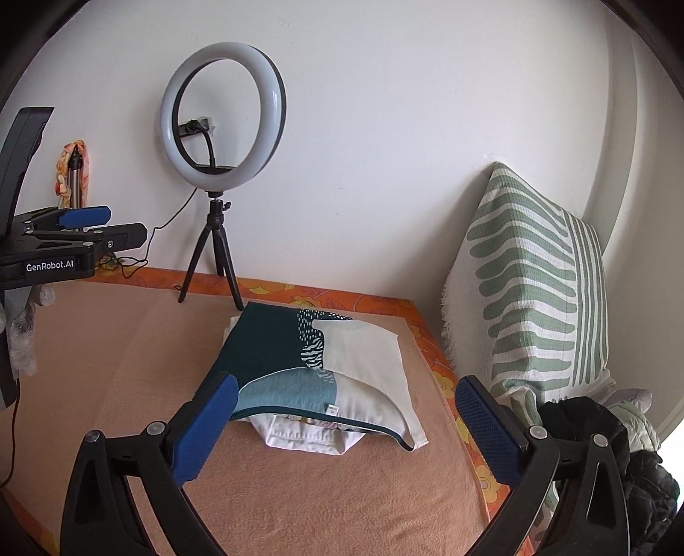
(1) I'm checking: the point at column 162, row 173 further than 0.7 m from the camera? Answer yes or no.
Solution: No
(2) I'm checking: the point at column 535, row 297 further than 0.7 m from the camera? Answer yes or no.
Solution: No
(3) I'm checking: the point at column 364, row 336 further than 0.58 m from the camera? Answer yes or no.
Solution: No
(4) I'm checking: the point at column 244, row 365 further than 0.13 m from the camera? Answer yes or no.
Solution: Yes
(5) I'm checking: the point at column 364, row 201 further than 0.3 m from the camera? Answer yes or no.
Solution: Yes
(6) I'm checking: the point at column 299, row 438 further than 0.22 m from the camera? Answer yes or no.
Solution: Yes
